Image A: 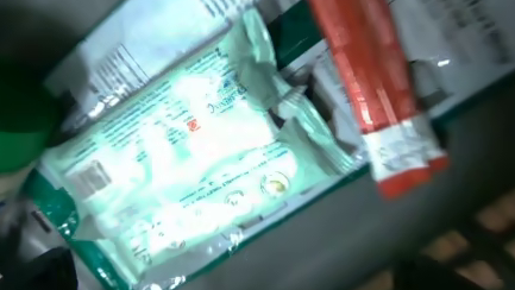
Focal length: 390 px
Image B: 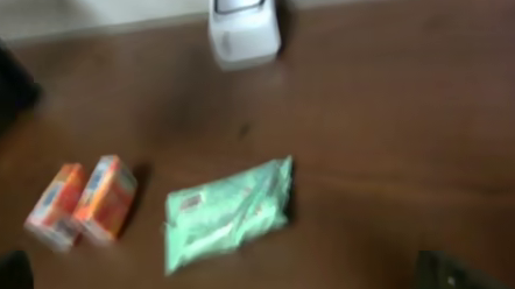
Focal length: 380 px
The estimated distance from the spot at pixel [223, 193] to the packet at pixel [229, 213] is 24 millimeters.
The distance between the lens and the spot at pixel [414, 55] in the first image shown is 172 millimeters.
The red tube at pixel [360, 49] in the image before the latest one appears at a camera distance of 164 millimeters.
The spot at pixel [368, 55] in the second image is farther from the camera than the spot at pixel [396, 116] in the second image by 72 millimeters.
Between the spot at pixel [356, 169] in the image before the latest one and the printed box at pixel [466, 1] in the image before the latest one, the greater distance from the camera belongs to the spot at pixel [356, 169] in the image before the latest one.
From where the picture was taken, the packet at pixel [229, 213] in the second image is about 343 millimeters away.
